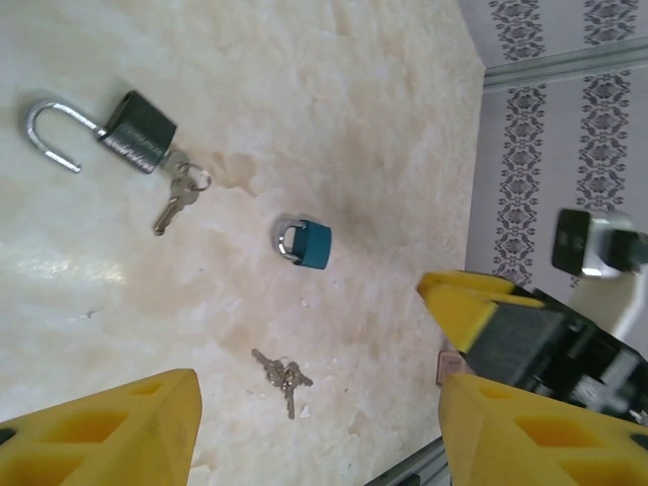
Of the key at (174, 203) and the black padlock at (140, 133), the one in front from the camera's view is the black padlock.
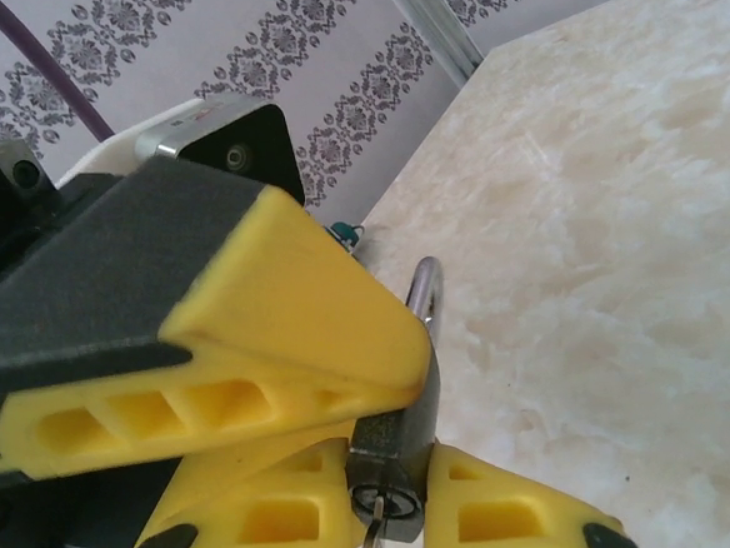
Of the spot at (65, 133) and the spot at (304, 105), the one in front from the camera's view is the spot at (65, 133).
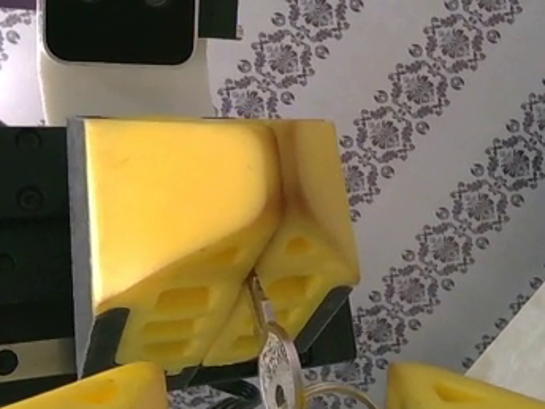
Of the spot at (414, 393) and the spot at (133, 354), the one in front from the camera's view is the spot at (414, 393).
